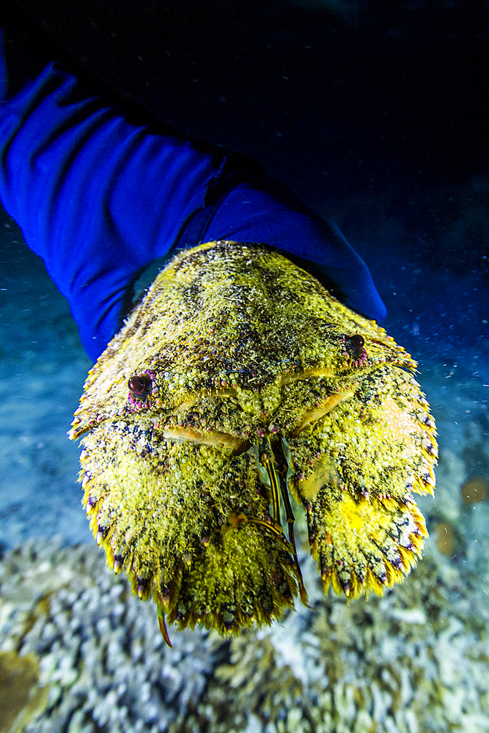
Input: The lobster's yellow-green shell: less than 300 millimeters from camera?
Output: yes
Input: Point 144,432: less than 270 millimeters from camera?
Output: yes
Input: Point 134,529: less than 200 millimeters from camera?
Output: yes
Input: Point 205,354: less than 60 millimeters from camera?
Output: no
